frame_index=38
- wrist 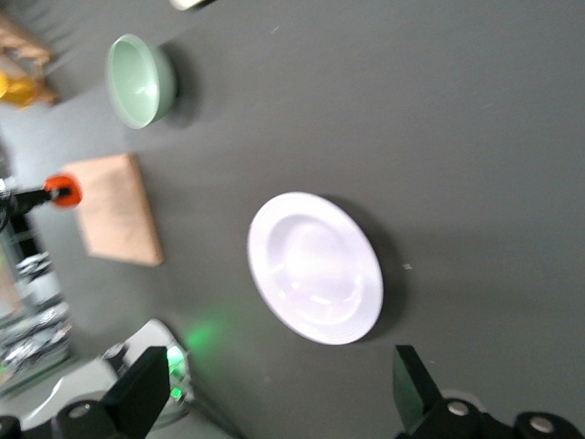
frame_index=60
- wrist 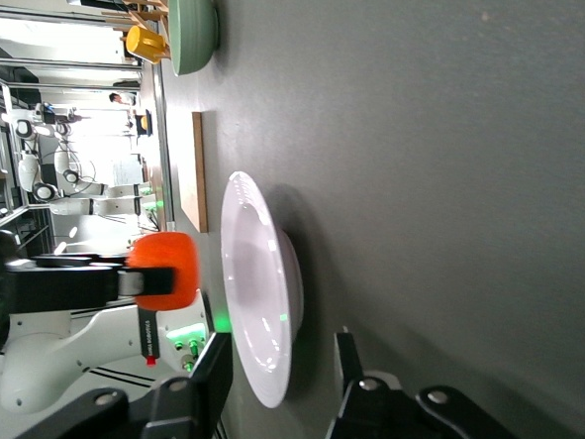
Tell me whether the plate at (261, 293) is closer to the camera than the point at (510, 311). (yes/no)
No
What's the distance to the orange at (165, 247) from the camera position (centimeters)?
37.5
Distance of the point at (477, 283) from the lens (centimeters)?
15.4
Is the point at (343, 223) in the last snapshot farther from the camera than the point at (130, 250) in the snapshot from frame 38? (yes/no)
No
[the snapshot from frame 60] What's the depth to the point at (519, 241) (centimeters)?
13.5
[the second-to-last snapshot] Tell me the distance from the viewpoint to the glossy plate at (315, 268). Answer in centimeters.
53.6
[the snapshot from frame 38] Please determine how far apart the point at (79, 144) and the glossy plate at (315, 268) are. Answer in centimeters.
69.0
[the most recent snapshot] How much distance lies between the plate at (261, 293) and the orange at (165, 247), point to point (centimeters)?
10.7
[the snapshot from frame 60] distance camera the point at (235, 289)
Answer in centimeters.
44.2
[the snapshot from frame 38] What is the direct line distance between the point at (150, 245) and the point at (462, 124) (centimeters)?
65.2
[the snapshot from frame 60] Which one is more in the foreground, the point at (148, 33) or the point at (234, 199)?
point at (234, 199)
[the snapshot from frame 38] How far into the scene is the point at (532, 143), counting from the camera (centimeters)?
33.8
